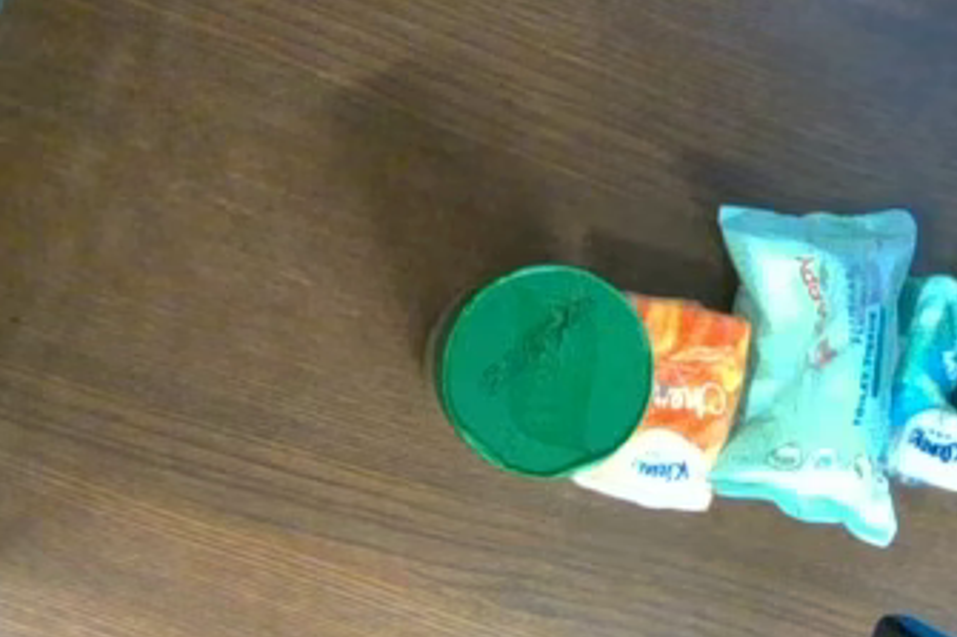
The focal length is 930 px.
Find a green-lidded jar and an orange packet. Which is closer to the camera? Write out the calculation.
Green-lidded jar: pixel (538, 347), depth ≈ 28.5 cm
Orange packet: pixel (652, 475), depth ≈ 34.0 cm
Depths: 28.5 < 34.0
Closer: green-lidded jar
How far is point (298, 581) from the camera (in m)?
0.365
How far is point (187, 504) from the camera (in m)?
0.363
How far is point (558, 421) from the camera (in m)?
0.285
